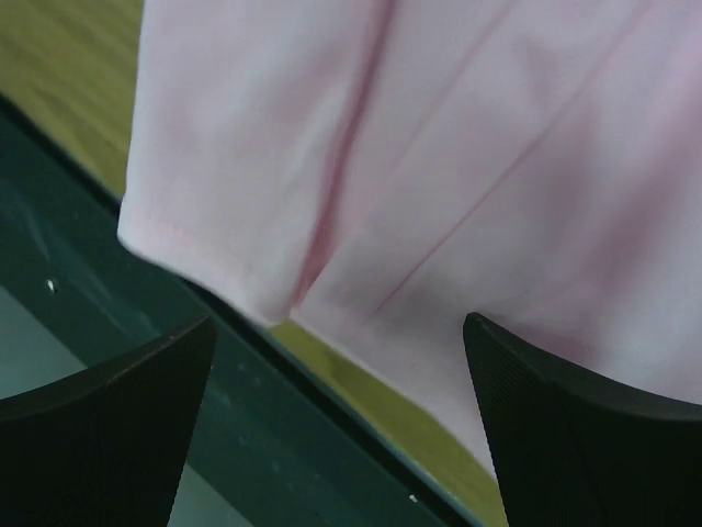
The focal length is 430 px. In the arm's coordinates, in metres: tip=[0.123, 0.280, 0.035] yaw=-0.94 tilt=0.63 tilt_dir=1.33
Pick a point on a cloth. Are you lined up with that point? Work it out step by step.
Cloth: at (374, 170)
Going straight down, the gripper lands at: (352, 305)
Offset right in the picture ≈ 0.006 m
Offset up in the picture ≈ 0.049 m
Picture right, in the arm's axes = (cos(yaw), sin(yaw)) = (cos(-0.94), sin(-0.94)) = (0.590, -0.808)
Picture up, in the arm's axes = (-sin(yaw), cos(yaw)) = (0.808, 0.590)
Move = offset right × picture right + offset up × picture up = 0.006 × (0.590, -0.808) + 0.049 × (0.808, 0.590) = (0.043, 0.024) m
Goal = tip + move = (0.123, 0.280) + (0.043, 0.024) = (0.166, 0.304) m
Distance to move = √(0.043² + 0.024²) = 0.049 m
Lined up (within 0.02 m)? 0.049 ≥ 0.02, so no
